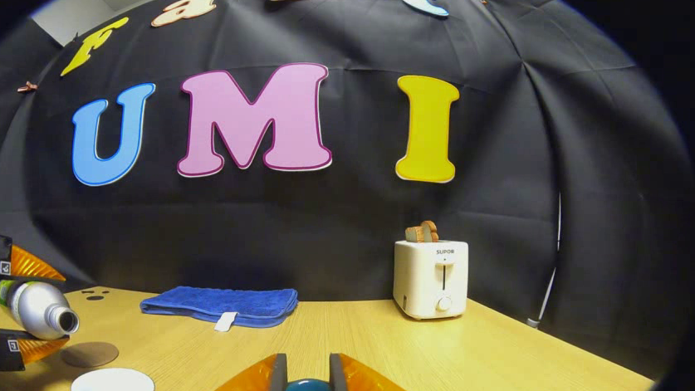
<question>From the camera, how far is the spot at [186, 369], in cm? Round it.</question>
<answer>It's 23 centimeters away.</answer>
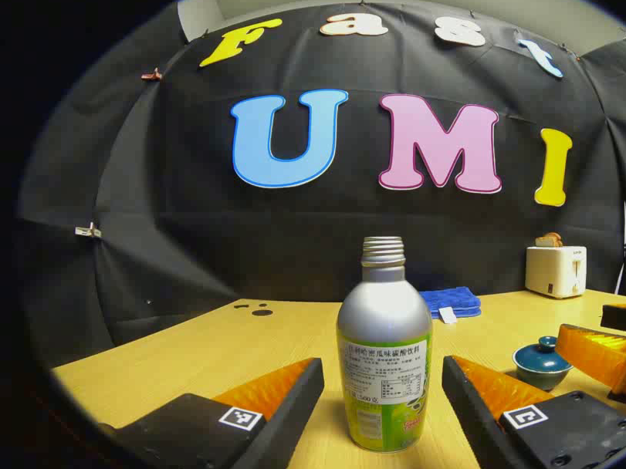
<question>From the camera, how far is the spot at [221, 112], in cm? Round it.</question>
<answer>It's 62 centimeters away.</answer>
